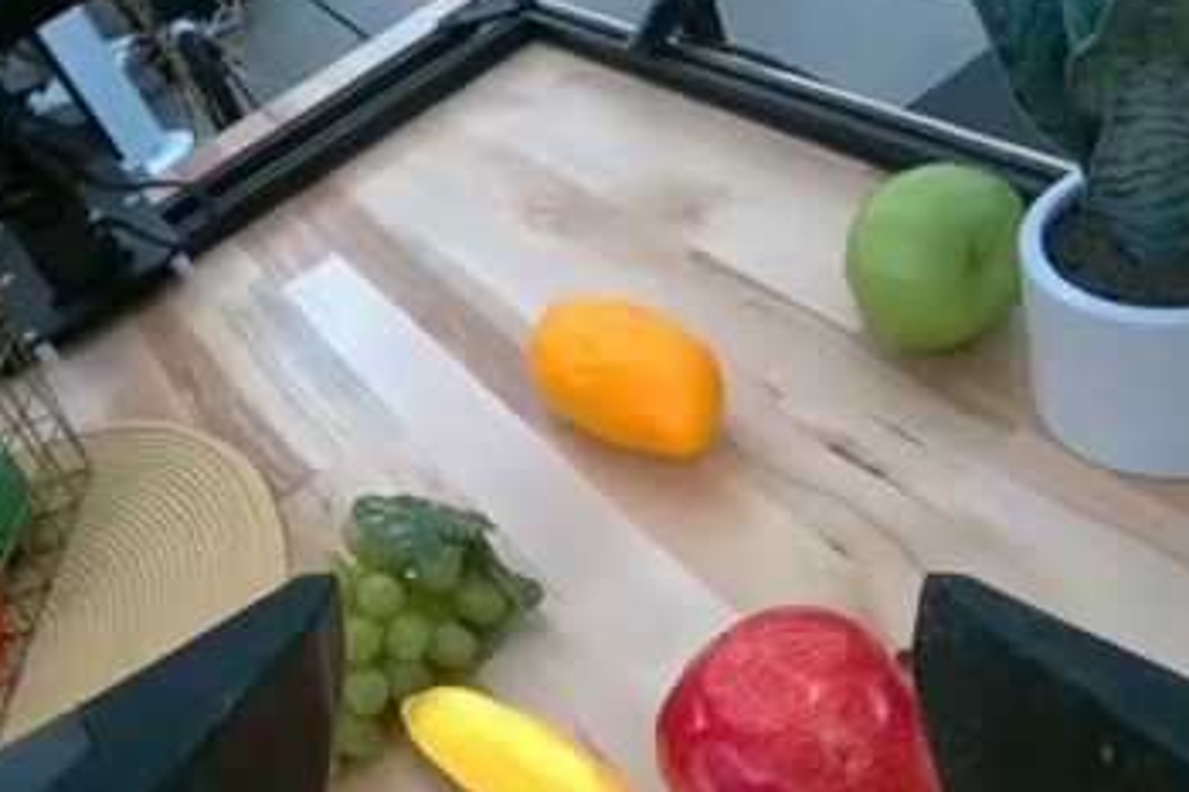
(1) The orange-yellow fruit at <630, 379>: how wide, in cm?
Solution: 5.7 cm
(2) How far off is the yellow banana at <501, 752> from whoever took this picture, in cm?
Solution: 35.8 cm
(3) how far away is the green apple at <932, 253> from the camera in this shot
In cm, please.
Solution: 42.3 cm
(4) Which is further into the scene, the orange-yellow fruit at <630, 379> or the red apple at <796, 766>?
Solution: the orange-yellow fruit
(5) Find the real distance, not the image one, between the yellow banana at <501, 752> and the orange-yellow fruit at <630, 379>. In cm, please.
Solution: 16.2 cm
